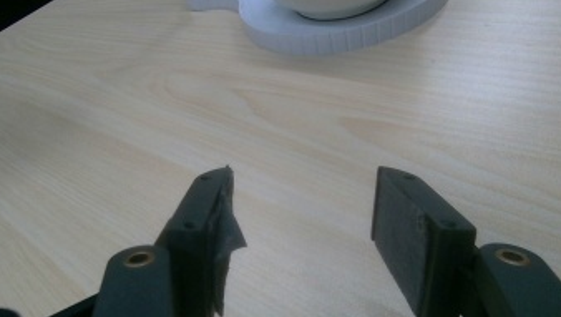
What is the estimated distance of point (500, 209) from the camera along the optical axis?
0.150 m

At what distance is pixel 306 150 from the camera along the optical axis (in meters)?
0.201

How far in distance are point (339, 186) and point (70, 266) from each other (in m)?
0.149

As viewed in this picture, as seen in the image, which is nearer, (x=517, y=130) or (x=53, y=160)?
(x=517, y=130)

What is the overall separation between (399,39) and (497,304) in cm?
21.7

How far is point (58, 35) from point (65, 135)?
0.721 feet

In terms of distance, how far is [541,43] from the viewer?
20.8cm

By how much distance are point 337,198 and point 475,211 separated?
2.31 inches

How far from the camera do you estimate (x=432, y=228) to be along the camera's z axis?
0.243 feet

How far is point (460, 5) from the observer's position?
0.253 m

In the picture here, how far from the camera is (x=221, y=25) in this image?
0.327 meters

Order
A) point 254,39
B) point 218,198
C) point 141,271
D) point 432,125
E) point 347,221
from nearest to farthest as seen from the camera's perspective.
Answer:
point 141,271 < point 218,198 < point 347,221 < point 432,125 < point 254,39

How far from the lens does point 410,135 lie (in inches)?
7.41

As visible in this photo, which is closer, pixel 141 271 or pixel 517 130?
pixel 141 271

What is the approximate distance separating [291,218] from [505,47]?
162 mm

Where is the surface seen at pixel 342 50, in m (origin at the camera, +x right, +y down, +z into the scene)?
(0.043, -0.074, 0.252)

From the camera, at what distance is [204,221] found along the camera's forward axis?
0.074 meters

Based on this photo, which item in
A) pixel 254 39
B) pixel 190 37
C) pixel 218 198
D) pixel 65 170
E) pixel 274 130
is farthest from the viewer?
pixel 190 37

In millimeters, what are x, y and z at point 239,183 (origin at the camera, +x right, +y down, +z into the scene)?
(-22, 14, 197)

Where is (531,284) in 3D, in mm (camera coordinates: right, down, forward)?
(42, 21, 61)

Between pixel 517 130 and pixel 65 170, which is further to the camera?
pixel 65 170

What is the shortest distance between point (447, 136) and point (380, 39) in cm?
9.7

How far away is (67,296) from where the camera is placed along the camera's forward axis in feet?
0.578
